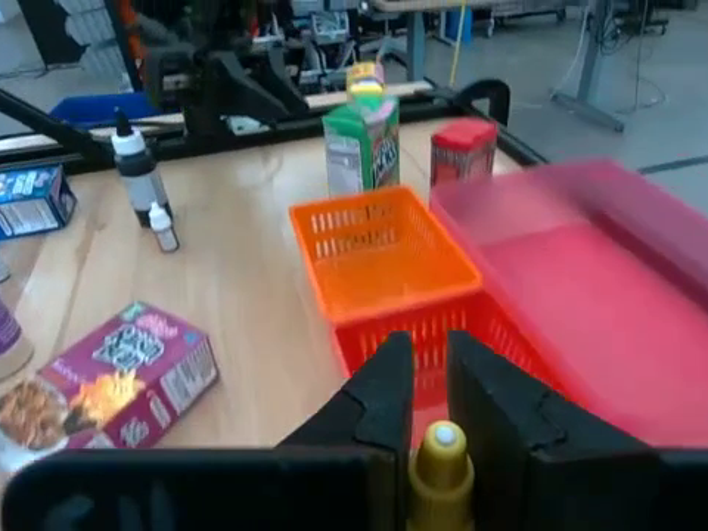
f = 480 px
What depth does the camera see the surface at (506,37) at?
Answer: about 4461 mm
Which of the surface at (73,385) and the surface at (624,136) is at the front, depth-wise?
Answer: the surface at (73,385)
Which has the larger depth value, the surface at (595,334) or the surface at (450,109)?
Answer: the surface at (450,109)
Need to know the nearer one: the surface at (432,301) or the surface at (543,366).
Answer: the surface at (543,366)
